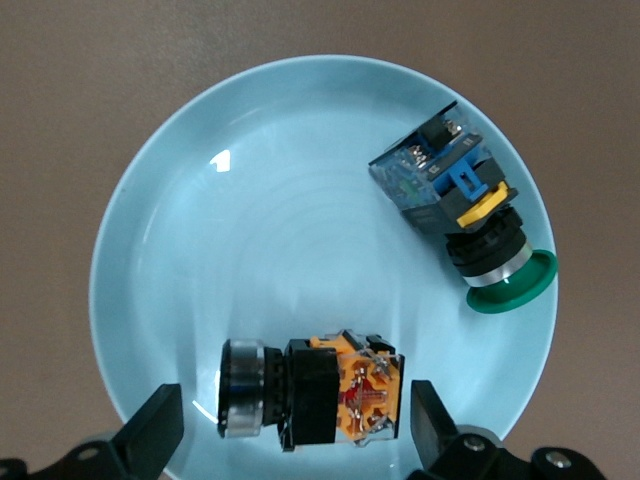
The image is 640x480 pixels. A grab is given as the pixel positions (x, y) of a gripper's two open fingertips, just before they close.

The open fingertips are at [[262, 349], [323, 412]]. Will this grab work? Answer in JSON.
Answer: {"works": false, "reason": "too_narrow"}

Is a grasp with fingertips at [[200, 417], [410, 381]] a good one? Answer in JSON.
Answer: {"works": true}

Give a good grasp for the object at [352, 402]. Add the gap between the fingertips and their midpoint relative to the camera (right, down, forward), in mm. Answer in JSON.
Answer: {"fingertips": [[308, 308], [308, 454]], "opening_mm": 61, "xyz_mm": [-6, 56, 159]}

